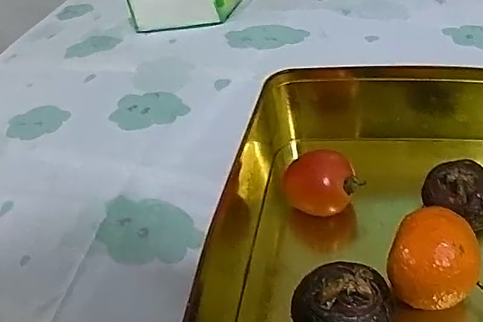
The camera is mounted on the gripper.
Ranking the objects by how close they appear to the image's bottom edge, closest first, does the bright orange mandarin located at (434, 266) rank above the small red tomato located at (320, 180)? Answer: Yes
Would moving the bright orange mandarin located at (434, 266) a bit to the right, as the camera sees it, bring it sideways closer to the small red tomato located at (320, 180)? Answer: No
